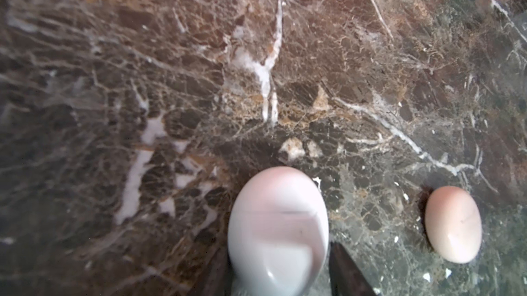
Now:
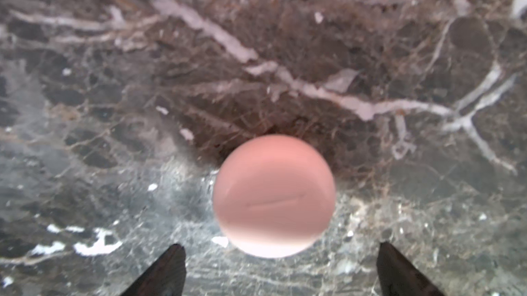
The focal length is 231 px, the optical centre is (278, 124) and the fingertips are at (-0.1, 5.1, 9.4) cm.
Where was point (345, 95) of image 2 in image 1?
[447, 164]
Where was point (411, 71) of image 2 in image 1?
[459, 150]
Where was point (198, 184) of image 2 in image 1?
[413, 230]
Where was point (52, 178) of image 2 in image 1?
[353, 246]
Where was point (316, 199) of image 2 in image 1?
[476, 212]
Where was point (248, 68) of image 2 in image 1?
[419, 156]
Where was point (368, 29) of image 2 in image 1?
[445, 135]
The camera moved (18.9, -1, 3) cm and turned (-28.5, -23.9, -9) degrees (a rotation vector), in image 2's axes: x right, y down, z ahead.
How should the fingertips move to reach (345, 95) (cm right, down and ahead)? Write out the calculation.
Match in image 1: (447, 164)
Lens distortion: small
Corrected for the turn = (447, 164) rotated by (28.5, 23.9, 9) degrees = (675, 87)
Parallax in x = 675 - 345 = 330 px
Pixels from centre = 675 - 278 = 397 px
Depth = (focal length · move right - pixels from centre · move ahead) / parallax = (231 · 18.9 - 397 · 3) / 330 = (4365.9 - 1191) / 330 = 3174.9 / 330 = 9.6 cm
Right of the camera = (x - centre x) · depth / focal length = (345 - 278) · 9.6 / 231 = 2.8 cm
Down from the camera = (y - centre y) · depth / focal length = (95 - 124) · 9.6 / 231 = -1.2 cm
Offset = (right, down, depth) - fingertips = (2.8, -1.2, 9.6) - (-0.1, 5.1, 9.4) = (2.9, -6.3, 0.2) cm
Between the fingers? no
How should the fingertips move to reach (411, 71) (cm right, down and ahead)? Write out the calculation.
Match in image 1: (459, 150)
Lens distortion: small
Corrected for the turn = (459, 150) rotated by (28.5, 23.9, 9) degrees = (728, 68)
Parallax in x = 728 - 411 = 317 px
Pixels from centre = 728 - 278 = 450 px
Depth = (focal length · move right - pixels from centre · move ahead) / parallax = (231 · 18.9 - 450 · 3) / 317 = (4365.9 - 1350) / 317 = 3015.9 / 317 = 9.5 cm
Right of the camera ≈ 5.5 cm
Down from the camera ≈ -2.0 cm
Offset = (right, down, depth) - fingertips = (5.5, -2.0, 9.5) - (-0.1, 5.1, 9.4) = (5.6, -7.1, 0.1) cm
Between the fingers? no
